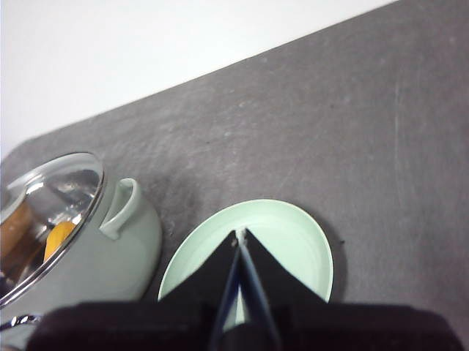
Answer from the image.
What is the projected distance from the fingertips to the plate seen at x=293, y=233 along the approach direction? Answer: Roughly 20.8 cm ahead of the tips.
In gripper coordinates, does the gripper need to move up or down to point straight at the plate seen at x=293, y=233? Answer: The gripper should go down.
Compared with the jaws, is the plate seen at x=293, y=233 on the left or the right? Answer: I'd say right.
